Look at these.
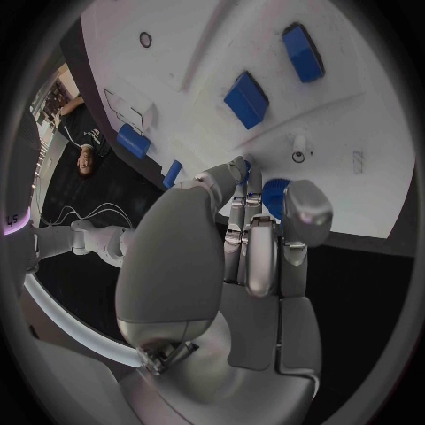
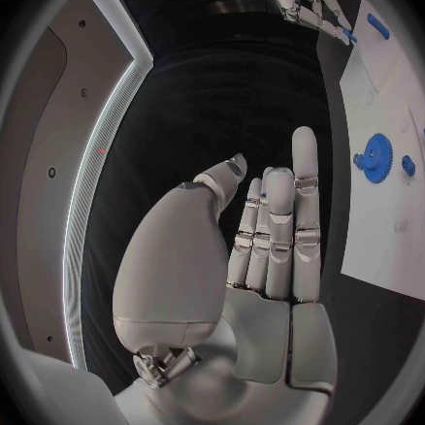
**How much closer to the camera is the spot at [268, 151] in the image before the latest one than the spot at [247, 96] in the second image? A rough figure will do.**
20 inches.

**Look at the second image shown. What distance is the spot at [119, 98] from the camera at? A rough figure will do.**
37 inches.

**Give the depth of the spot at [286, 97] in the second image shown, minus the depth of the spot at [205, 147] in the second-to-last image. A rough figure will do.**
15 inches.

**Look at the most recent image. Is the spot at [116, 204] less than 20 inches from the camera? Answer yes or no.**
No.

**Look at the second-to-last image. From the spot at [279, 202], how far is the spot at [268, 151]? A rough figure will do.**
2 inches.

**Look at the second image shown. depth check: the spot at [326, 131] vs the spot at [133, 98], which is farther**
The spot at [133, 98].

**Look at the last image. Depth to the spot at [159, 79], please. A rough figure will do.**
37 inches.

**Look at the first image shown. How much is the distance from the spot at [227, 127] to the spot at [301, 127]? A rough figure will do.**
2 inches.

